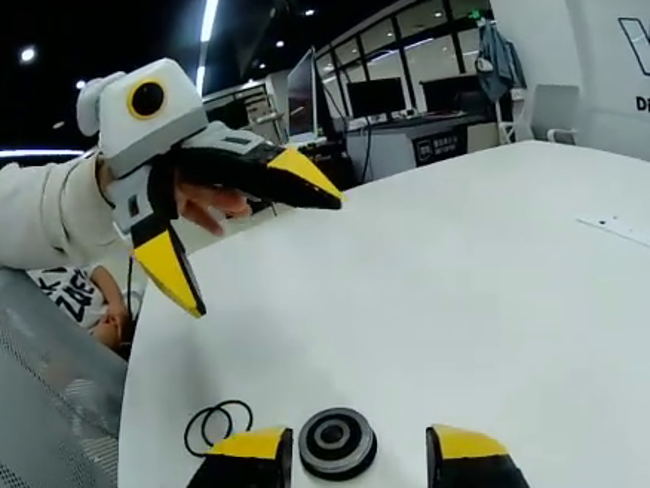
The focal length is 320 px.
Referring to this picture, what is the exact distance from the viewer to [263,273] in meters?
0.41

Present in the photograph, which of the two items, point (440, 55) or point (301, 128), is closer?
point (301, 128)

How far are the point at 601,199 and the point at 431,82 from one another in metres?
3.40

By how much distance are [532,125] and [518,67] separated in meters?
0.46

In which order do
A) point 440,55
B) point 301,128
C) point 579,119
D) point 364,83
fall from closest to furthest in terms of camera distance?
point 301,128, point 579,119, point 364,83, point 440,55

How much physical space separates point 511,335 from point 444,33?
159.80 inches

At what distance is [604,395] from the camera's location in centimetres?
11.7

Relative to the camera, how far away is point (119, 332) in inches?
28.65

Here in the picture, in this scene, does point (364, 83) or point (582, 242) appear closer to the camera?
point (582, 242)

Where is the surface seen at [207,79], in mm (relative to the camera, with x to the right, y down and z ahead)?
(-2086, -2941, 4724)

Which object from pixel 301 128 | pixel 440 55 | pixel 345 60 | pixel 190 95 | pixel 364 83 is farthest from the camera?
pixel 345 60

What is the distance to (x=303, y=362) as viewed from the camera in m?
0.23

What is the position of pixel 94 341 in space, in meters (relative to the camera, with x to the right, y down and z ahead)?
(-0.267, 0.101, 0.276)

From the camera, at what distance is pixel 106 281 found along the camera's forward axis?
836 mm

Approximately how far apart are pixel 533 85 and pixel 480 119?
0.53 m

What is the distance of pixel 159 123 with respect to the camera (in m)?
0.18

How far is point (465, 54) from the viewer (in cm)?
287.2

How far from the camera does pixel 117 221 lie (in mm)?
158

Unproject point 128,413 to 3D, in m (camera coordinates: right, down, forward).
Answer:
(-0.187, 0.148, 0.218)

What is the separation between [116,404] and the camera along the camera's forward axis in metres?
0.24

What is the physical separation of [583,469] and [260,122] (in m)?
4.33

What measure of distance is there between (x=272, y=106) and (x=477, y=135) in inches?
162.33

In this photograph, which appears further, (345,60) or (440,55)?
(345,60)
